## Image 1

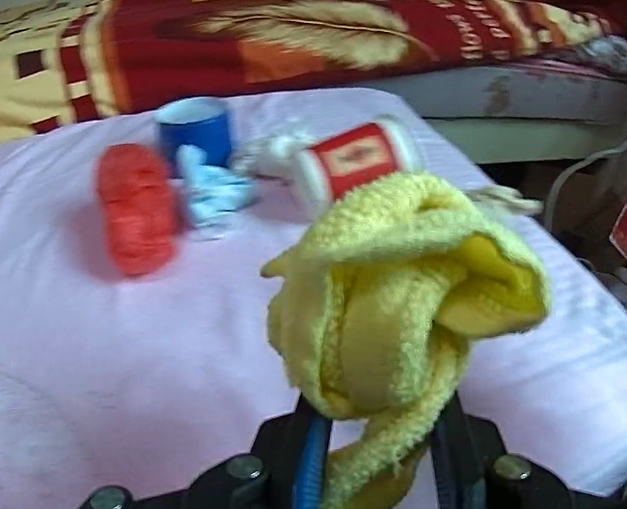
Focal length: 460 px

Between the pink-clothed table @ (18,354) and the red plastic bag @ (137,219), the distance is 114mm.
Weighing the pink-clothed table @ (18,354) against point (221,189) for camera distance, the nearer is the pink-clothed table @ (18,354).
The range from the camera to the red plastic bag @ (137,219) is 269mm.
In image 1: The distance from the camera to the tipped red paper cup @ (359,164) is 305mm.
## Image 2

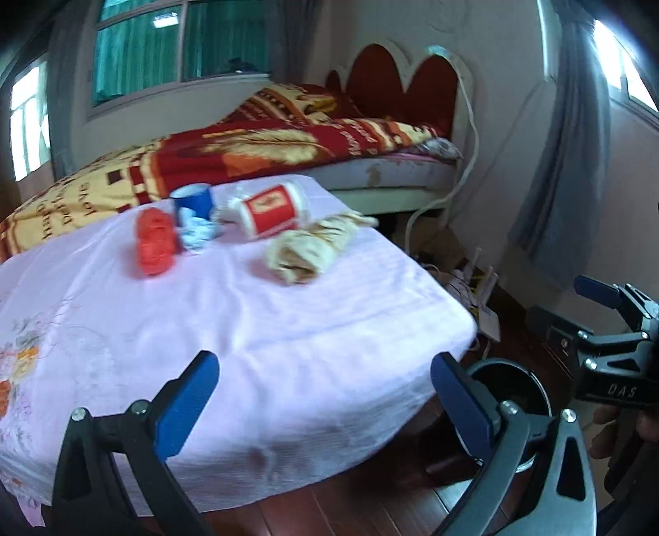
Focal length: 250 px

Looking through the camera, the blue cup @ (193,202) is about 341mm away.
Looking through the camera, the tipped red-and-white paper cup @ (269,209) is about 293mm away.
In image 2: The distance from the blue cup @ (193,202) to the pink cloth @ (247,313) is 237mm.
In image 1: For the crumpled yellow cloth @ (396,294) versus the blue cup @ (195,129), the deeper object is the blue cup.
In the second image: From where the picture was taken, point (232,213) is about 341mm away.
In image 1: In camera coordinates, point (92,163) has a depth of 418mm.
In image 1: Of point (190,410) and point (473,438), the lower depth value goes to point (473,438).
